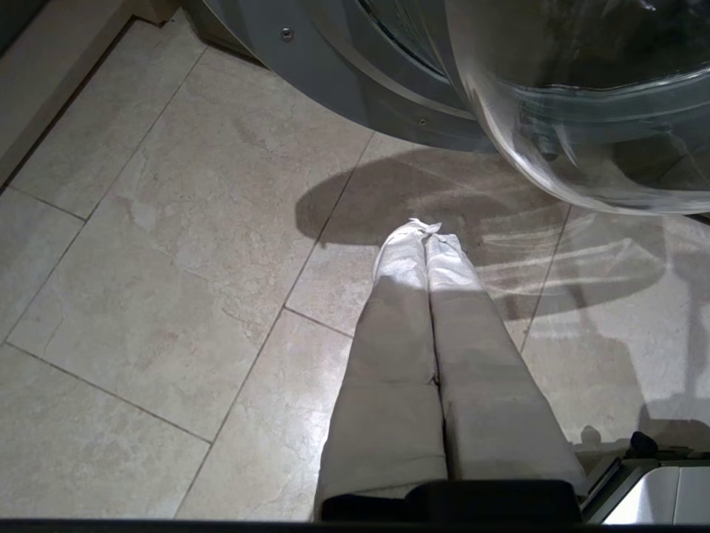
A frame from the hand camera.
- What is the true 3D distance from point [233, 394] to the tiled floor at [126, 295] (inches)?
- Straight line: 8.6 inches.
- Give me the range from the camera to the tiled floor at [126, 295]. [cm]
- About 71.7 centimeters from the camera.
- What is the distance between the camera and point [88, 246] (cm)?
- I'd say 74.5 centimeters.
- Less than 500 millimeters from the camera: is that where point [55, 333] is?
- no
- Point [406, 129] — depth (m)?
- About 0.372 meters.
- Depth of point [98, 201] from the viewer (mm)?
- Approximately 769 millimeters.
